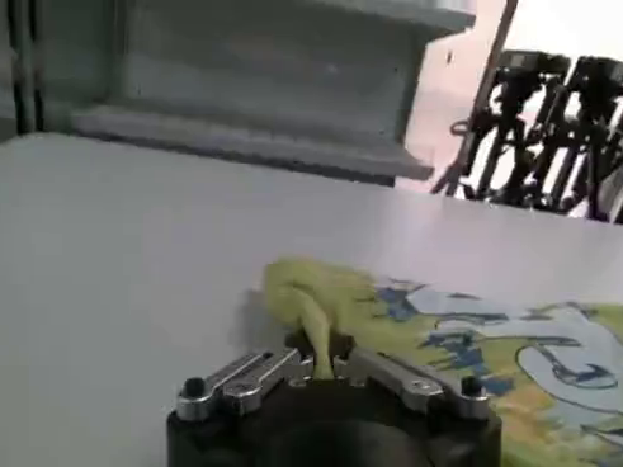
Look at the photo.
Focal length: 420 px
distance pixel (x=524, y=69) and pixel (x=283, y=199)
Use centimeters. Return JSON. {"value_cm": 98.4}
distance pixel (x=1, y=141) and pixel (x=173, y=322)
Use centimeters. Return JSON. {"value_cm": 139.3}
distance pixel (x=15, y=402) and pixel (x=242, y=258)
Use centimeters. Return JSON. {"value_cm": 17.9}
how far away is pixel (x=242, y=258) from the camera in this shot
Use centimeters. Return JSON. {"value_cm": 32.4}
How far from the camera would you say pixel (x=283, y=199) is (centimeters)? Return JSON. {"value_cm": 47.0}
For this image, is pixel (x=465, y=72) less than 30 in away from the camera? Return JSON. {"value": false}
